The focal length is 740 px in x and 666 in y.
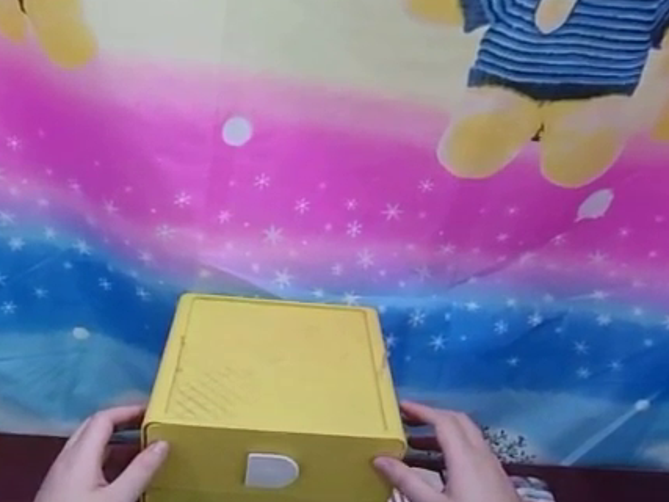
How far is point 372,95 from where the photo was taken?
66.5cm

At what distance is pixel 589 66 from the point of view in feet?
2.056

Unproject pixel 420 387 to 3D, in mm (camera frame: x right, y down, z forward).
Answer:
(92, 163, 791)

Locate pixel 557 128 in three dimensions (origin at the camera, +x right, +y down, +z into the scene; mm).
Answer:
(194, -117, 667)

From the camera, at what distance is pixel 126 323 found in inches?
29.22

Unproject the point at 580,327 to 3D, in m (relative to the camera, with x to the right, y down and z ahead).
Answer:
(0.262, 0.092, 0.802)

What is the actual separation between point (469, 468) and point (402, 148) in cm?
32.9

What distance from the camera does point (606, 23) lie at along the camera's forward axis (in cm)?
60.7

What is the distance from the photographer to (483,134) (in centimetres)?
66.5

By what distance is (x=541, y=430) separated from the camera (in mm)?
839

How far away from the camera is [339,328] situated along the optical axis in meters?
0.657

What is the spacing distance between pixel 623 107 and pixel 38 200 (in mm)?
533

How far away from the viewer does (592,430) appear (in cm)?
84.2

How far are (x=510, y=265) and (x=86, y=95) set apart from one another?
0.442 m

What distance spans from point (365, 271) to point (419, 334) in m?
0.101

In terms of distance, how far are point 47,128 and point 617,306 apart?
23.44 inches

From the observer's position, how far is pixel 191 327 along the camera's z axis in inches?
24.54
